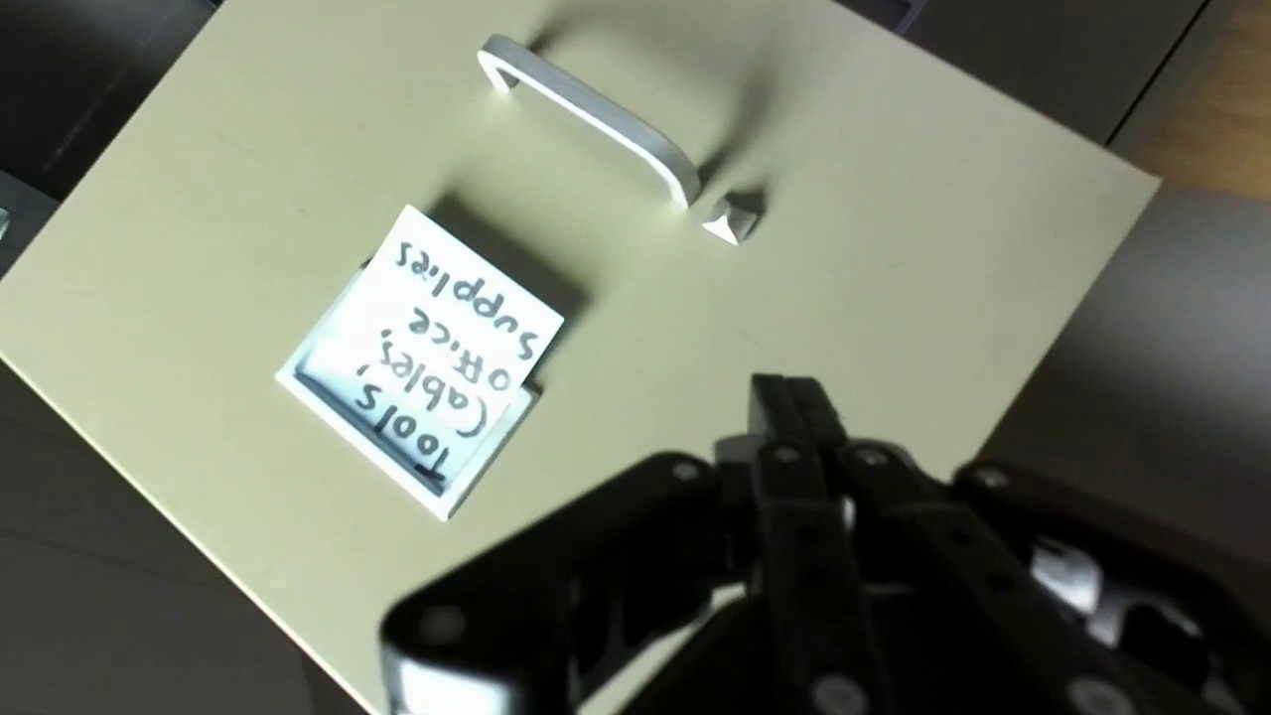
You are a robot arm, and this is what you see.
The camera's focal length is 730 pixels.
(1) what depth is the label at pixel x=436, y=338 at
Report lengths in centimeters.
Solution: 27 centimeters.
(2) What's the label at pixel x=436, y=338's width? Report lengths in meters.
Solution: 0.08 meters.
